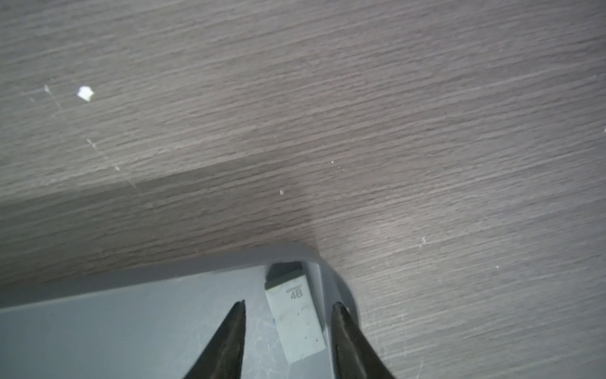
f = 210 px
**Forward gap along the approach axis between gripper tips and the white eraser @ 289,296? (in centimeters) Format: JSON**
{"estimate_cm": 1.6}

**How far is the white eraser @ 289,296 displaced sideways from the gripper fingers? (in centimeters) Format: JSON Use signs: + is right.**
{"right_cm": -0.3}

